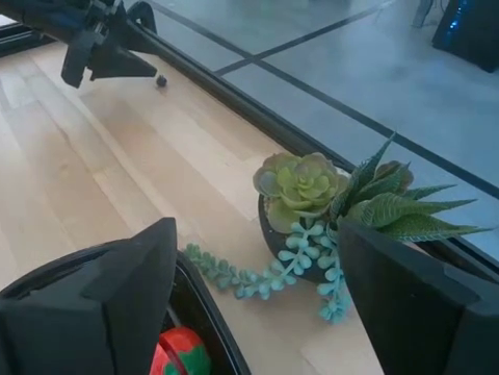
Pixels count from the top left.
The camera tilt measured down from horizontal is 47°.
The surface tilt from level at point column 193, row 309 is 66°.
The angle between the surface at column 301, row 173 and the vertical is 80°.
